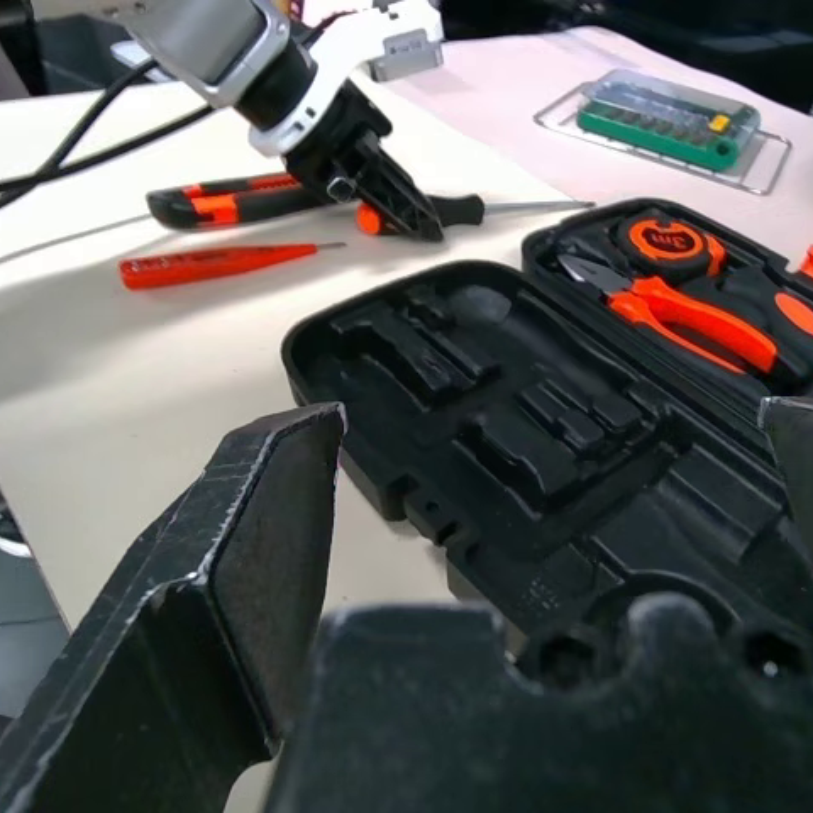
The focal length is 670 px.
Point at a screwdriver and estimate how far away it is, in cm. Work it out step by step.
Location: (209, 263)
Edge pixels: (121, 275), (315, 252)
Size in pixels = √((315 - 121)² + (275 - 252)²) = 195 px
Physical size ≈ 10.2 cm
Depth = focal length · physical size / size in pixels = 670 · 10.2 / 195 = 35.0 cm
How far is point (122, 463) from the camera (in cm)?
26.9
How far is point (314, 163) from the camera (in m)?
0.366
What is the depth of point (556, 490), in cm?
26.1
